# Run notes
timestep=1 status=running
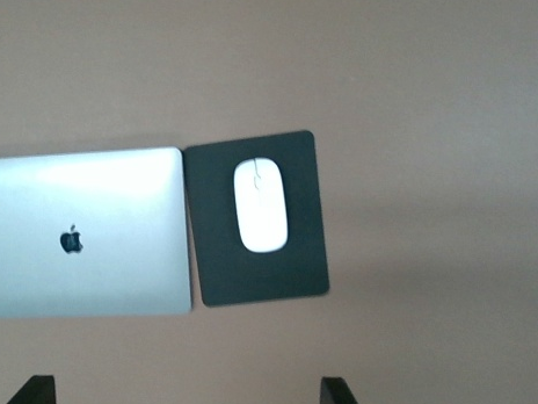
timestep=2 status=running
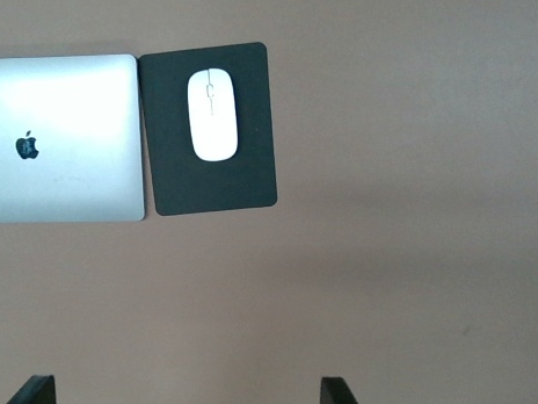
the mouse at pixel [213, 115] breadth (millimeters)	59
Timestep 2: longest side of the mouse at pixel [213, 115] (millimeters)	112
